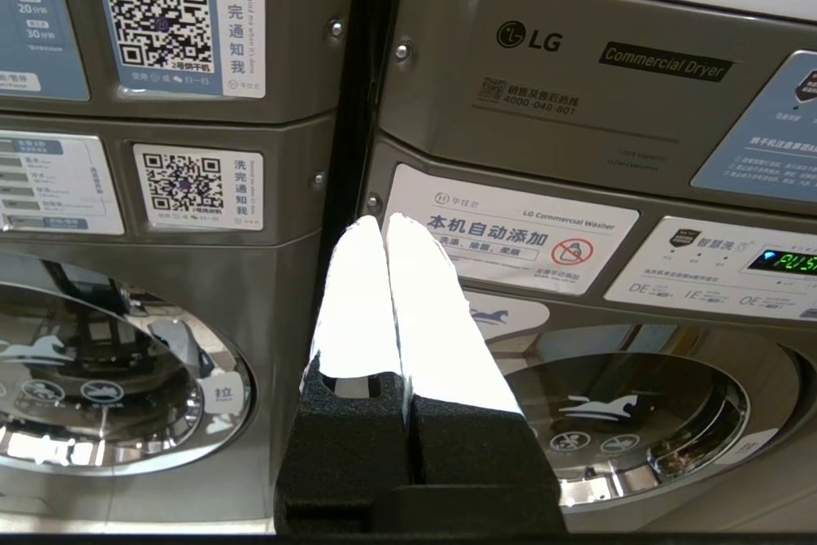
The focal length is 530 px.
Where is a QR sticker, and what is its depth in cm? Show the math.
Position in the image: (155, 1)
Edge pixels: (111, 17), (210, 25)
Size in the image = sqrt((210 - 111)^2 + (25 - 17)^2) = 99 px
Real size: about 6.2 cm
Distance from the camera = focal length * real size / size in the image = 530 * 6.2 / 99 = 33.2 cm
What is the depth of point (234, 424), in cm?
77.1
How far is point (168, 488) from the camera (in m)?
0.96
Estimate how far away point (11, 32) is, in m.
0.33
